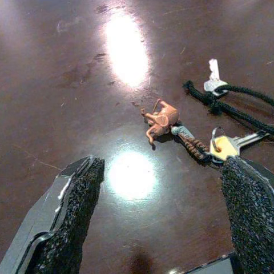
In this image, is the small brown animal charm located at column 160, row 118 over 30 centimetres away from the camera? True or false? False
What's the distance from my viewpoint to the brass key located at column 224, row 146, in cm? 17.4 centimetres
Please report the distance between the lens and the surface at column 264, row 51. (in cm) 24.1 centimetres
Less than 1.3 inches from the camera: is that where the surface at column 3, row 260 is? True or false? False
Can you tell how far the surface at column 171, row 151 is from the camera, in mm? 184 millimetres
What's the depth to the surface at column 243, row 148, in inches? 7.0 inches
